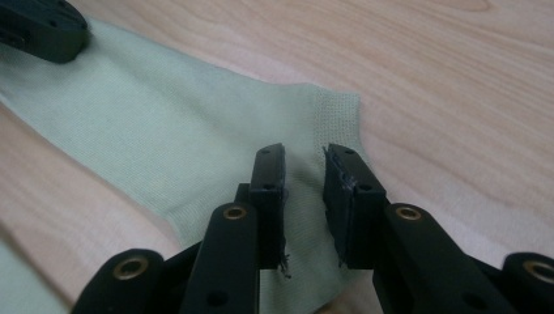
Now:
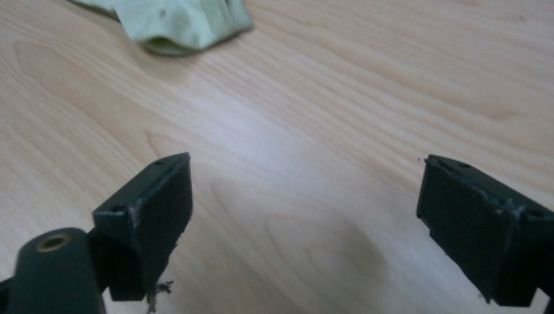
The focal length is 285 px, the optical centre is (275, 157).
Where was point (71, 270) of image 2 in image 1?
on the gripper
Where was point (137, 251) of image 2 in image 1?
on the gripper
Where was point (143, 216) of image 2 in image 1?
on the gripper
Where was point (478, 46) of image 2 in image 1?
out of view
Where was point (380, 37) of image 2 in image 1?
out of view
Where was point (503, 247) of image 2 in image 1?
on the gripper
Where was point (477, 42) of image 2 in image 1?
out of view
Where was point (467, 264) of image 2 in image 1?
on the gripper
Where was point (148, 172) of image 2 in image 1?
on the gripper
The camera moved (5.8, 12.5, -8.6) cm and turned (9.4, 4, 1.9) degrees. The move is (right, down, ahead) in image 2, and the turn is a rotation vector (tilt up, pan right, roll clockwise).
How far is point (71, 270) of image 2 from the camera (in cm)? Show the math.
In image 1: it moves with the camera, so can't triangulate
Depth by eye ≈ 5.2 cm
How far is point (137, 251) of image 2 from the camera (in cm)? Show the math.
In image 1: it moves with the camera, so can't triangulate
Depth by eye ≈ 6.5 cm
